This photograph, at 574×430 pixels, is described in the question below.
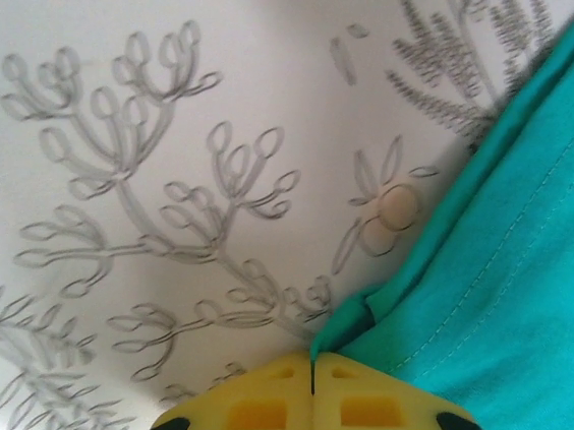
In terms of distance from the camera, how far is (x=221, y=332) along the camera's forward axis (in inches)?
3.40

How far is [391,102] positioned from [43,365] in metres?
0.088

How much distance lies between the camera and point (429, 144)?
85mm

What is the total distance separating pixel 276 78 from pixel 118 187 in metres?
0.036

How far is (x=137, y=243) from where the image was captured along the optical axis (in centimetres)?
7.8

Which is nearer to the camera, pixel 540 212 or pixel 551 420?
pixel 540 212

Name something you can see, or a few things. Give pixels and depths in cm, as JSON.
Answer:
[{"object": "teal t-shirt", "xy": [525, 287], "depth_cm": 9.6}]

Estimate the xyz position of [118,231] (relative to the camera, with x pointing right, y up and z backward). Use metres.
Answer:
(-0.032, -0.003, -0.077)

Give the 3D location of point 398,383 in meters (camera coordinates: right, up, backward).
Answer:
(0.021, -0.032, -0.073)

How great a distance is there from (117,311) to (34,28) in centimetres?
5.2

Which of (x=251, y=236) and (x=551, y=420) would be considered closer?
(x=251, y=236)

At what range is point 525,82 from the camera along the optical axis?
86 mm

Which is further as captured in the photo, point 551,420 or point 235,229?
point 551,420

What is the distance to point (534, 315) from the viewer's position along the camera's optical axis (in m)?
0.098

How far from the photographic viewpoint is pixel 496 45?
82mm

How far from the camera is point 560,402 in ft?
0.362

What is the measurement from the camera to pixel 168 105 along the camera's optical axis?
7.3 centimetres

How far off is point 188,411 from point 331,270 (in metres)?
0.040
